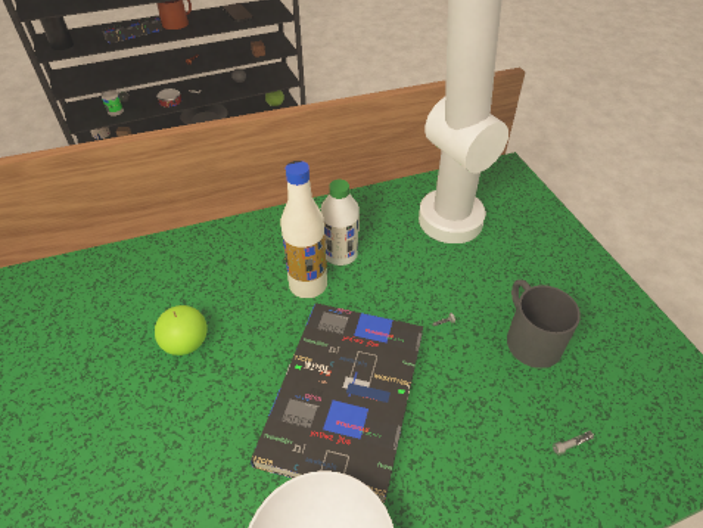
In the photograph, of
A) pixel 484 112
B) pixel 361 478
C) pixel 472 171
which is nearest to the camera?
pixel 361 478

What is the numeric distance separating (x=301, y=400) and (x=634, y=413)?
0.439 m

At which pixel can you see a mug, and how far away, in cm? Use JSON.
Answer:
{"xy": [547, 316], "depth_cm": 78.2}

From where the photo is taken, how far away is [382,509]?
58.2cm

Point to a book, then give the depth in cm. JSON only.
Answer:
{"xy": [342, 398], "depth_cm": 70.2}

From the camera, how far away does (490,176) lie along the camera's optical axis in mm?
1035

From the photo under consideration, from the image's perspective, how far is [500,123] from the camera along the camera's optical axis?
29.83 inches

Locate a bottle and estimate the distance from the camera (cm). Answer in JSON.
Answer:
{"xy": [341, 224], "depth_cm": 81.4}

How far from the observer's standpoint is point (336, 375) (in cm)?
72.5

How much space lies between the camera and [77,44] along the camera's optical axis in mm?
1824

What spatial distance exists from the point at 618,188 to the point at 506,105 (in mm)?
1145

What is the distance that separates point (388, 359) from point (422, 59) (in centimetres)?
222.1

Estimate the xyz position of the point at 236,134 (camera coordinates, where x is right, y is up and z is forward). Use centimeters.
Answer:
(-19.2, 21.7, 89.8)

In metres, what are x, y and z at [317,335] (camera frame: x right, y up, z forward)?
(-0.047, -0.100, 0.767)

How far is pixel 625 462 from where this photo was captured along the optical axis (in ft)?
2.177

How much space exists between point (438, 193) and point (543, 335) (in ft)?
0.990

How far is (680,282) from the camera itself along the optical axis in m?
1.651

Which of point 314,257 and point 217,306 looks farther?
point 217,306

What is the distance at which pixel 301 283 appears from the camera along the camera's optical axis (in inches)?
32.01
